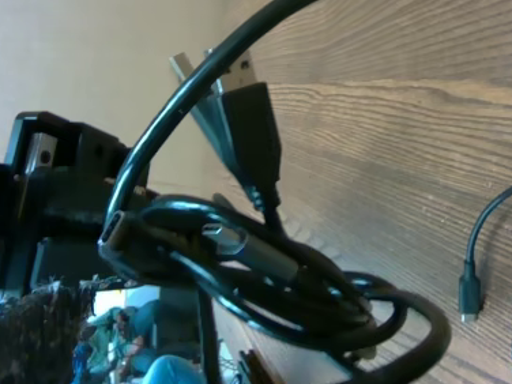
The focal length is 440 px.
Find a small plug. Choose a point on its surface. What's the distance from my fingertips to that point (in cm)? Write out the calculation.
Where the fingertips would meet: pixel (304, 307), depth ≈ 9.5 cm
Small plug: pixel (470, 283), depth ≈ 26.9 cm
Ahead = object depth − fingertip depth = 26.9 − 9.5 = 17.4 cm
Right of the fingertips ≈ 10.1 cm
Down from the fingertips ≈ 5.0 cm
Straight-line distance = √(ahead² + right² + down²) = √(17.4² + 10.1² + 5.0²) = 20.7 cm
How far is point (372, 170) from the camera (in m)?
0.39
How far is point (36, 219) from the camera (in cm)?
17.5
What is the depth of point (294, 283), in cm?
12.2
